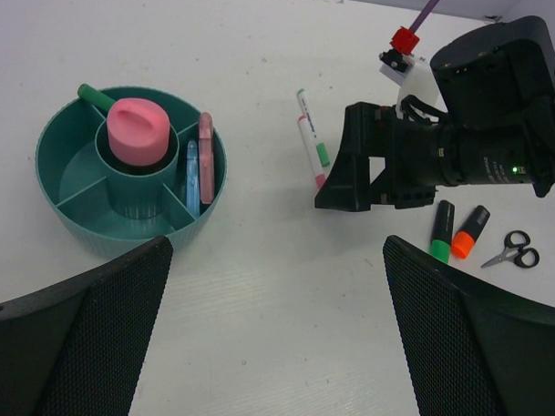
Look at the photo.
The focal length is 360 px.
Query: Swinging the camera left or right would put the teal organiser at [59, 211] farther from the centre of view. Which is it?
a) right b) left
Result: a) right
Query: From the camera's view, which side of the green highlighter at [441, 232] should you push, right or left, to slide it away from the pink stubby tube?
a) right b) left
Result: b) left
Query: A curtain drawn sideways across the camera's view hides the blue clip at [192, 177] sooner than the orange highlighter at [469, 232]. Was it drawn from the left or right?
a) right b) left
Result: b) left
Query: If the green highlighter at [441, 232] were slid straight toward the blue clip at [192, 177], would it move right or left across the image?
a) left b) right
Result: a) left
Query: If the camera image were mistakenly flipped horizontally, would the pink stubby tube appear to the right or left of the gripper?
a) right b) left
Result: a) right
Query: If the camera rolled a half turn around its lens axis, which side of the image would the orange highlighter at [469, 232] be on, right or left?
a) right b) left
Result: b) left
